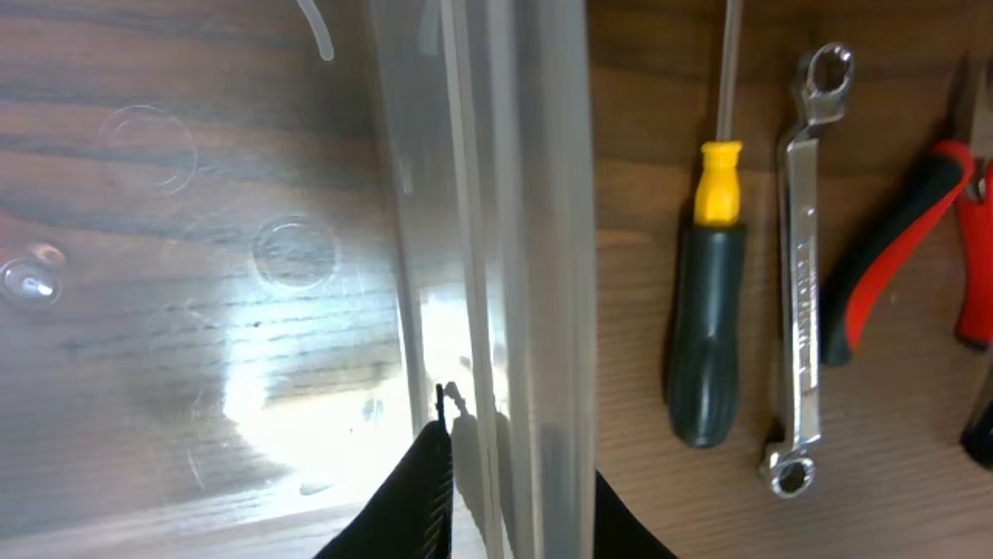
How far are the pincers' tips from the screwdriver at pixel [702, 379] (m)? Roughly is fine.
Approximately 0.09 m.
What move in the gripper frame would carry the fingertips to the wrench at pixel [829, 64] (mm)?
You'd move 99 mm to the right, 67 mm up and 88 mm forward.
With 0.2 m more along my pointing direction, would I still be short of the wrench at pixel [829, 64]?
nope
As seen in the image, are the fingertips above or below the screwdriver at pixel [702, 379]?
In the image, the fingertips are below the screwdriver at pixel [702, 379].
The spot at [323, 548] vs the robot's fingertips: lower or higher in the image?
The spot at [323, 548] is lower in the image.
